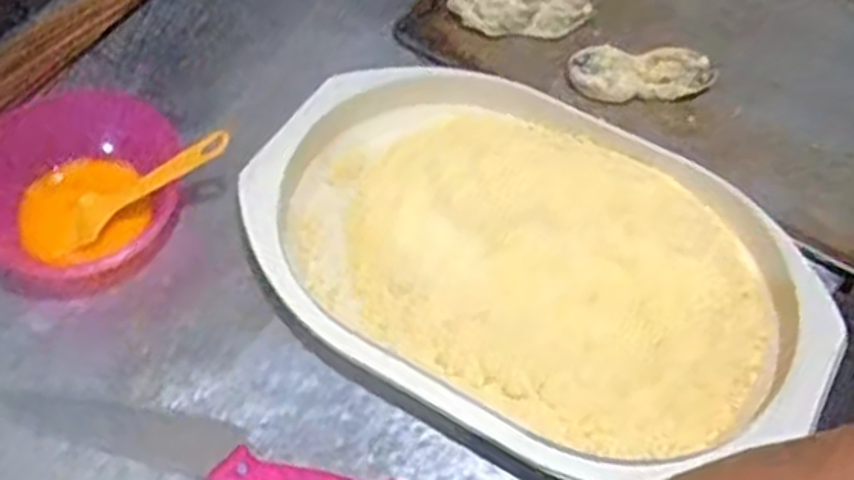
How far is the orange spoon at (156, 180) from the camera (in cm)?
64.2
